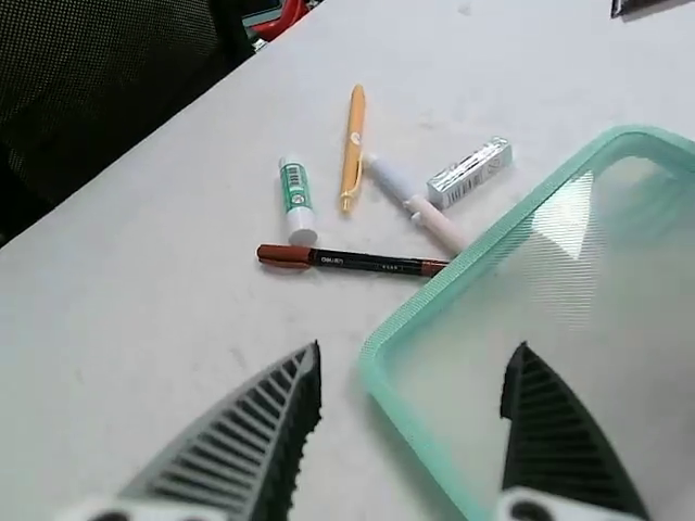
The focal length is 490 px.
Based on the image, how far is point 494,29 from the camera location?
0.429 meters

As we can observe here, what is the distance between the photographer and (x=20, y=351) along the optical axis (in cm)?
35.4

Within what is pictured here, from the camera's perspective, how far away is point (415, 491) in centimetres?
22.6

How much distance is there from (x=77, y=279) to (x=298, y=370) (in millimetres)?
330

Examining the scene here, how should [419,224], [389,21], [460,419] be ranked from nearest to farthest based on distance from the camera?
[460,419] → [419,224] → [389,21]

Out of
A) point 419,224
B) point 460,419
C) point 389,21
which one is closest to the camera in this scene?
point 460,419

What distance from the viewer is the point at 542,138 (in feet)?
1.102

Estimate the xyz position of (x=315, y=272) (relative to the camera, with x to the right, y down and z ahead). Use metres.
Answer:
(-0.022, 0.007, 0.321)

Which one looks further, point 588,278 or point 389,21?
point 389,21

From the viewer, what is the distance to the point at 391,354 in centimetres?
27.1

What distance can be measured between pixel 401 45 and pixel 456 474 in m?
0.381

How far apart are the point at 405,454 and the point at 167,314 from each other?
189 millimetres

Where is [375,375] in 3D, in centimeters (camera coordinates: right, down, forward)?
(1.4, 5.9, 25.6)

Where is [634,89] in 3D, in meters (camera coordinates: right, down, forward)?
(0.196, -0.118, 0.337)

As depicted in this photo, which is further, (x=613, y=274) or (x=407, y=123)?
(x=407, y=123)

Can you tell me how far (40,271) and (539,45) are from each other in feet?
1.455

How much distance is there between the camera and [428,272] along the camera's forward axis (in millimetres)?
290

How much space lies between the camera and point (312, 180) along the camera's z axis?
1.235 feet

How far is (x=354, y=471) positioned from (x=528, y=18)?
1.286ft

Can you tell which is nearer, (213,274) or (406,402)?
(406,402)

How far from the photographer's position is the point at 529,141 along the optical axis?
1.109ft

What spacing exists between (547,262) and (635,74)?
0.567 ft

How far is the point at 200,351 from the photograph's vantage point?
1.017 ft
